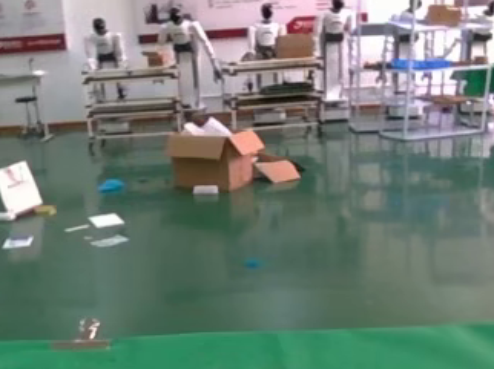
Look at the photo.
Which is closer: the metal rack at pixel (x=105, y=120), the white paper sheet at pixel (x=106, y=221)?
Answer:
The white paper sheet
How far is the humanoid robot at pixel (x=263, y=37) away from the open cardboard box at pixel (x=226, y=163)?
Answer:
Approximately 296.1 cm
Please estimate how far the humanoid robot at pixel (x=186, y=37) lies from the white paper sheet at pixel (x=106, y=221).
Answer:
Approximately 343.6 cm
